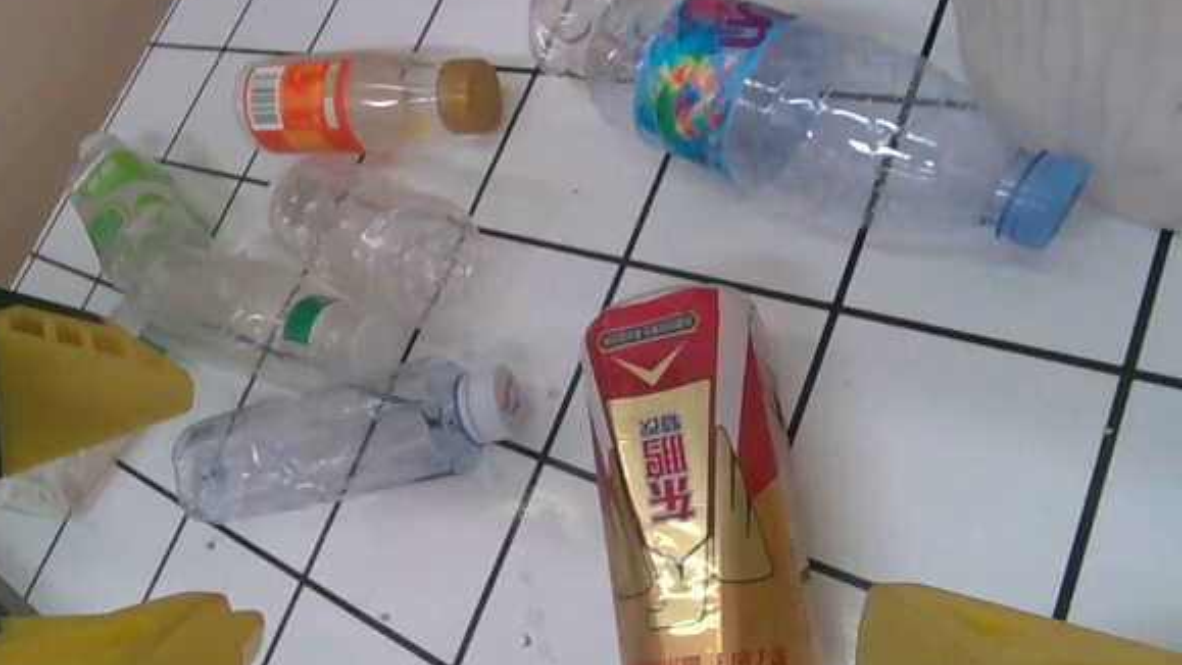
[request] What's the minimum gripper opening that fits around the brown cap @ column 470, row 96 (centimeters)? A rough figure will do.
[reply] about 4 centimeters
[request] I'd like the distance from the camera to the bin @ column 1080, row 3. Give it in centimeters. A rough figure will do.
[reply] about 21 centimeters
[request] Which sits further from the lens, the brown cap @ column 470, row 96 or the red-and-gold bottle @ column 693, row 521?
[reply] the brown cap
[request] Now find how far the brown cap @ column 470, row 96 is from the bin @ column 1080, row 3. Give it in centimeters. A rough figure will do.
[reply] about 28 centimeters
